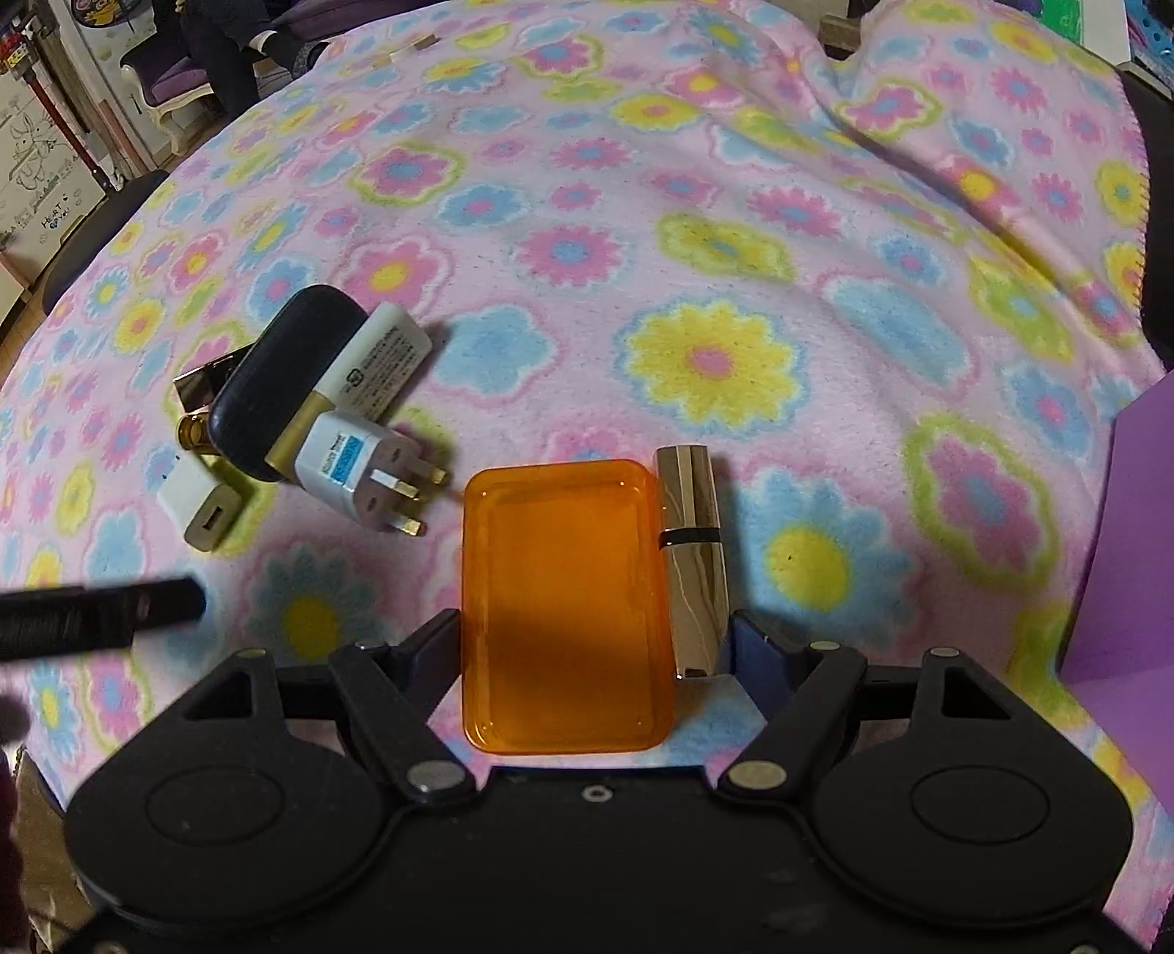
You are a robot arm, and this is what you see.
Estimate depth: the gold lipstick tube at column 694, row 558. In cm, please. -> 13.6 cm
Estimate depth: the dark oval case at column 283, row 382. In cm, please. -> 19.5 cm
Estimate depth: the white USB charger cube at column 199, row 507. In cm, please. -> 19.5 cm
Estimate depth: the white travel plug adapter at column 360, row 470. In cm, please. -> 16.9 cm
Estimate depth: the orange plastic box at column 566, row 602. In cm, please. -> 13.6 cm
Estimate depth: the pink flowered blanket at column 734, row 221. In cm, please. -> 23.3 cm
